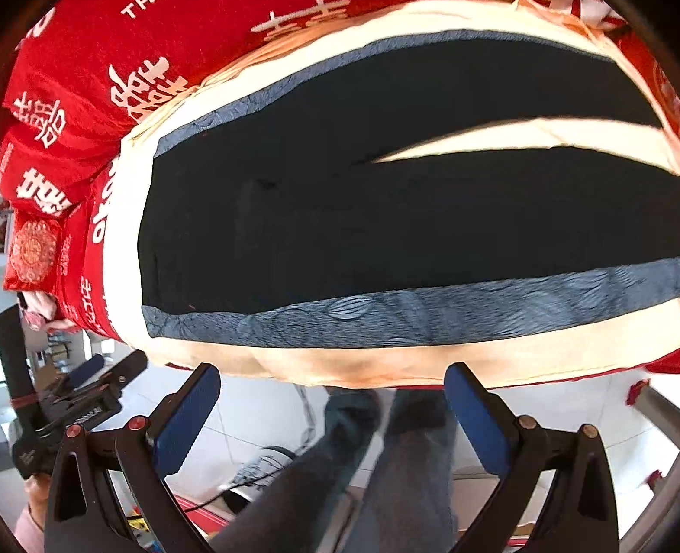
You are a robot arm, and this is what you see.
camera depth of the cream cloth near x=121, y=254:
16 inches.
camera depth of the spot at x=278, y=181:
10 inches.
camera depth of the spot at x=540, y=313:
7 inches.
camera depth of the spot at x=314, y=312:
10 inches.
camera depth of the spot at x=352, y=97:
10 inches.
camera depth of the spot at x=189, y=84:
14 inches.
